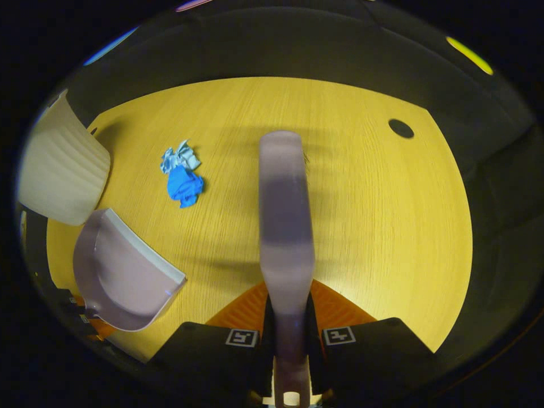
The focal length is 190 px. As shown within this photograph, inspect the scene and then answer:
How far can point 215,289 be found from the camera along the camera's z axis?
0.566 ft

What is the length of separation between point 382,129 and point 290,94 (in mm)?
184

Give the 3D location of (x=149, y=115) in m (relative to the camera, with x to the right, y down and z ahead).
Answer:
(-0.284, -0.230, 0.298)

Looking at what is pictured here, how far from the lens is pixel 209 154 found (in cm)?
23.9

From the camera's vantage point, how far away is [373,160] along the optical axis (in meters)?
0.222

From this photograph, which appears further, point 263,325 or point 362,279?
point 362,279

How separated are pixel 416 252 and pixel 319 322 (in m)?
0.186

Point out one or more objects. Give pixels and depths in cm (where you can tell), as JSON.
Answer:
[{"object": "bin", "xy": [62, 167]}, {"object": "trash", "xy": [181, 175], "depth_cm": 18.5}, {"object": "dustpan", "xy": [124, 278]}, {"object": "broom", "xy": [285, 215]}]

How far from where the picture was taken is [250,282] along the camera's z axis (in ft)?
0.573

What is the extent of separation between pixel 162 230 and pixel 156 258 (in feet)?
0.144

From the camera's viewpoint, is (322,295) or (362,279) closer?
(322,295)

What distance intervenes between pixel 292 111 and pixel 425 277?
1.147 feet

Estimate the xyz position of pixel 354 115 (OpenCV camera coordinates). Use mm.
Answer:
(142, -178, 260)

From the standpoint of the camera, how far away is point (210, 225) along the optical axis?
0.200 m

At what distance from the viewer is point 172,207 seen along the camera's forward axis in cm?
21.2

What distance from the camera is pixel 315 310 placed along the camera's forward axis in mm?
84

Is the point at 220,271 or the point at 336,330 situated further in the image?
the point at 220,271

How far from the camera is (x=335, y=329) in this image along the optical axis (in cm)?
5.9
